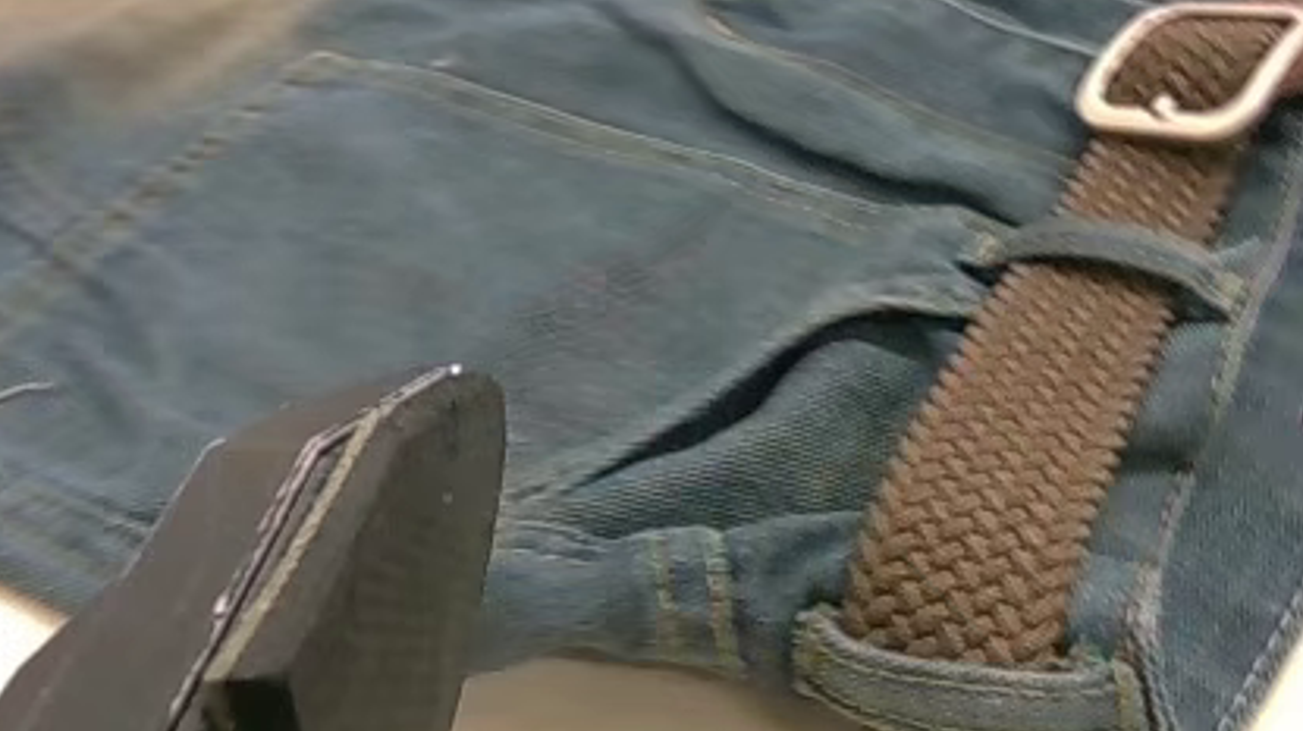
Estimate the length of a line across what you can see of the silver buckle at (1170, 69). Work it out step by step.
Actual size: about 4.3 cm
Edge pixels: (1091, 67), (1286, 73)
Size in the image = sqrt((1286 - 1091)^2 + (73 - 67)^2) = 195 px
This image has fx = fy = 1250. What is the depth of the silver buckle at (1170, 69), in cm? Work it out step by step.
Distance from the camera = focal length * actual size / size in the image = 1250 * 4.3 / 195 = 27.6 cm
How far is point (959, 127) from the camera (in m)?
0.292
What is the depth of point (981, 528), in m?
0.191
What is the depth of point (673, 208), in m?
0.281
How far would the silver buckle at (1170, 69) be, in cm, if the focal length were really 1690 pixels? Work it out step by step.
Distance from the camera = focal length * actual size / size in the image = 1690 * 4.3 / 195 = 37.3 cm
